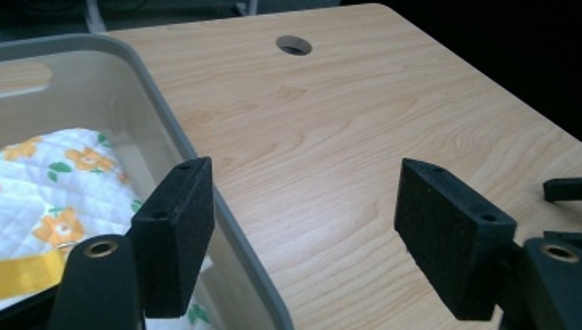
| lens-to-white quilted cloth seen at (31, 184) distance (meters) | 0.203 |
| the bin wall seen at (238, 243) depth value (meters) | 0.160 |
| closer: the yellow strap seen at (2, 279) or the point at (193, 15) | yellow strap seen at (2, 279) |
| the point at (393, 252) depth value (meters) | 0.281 |
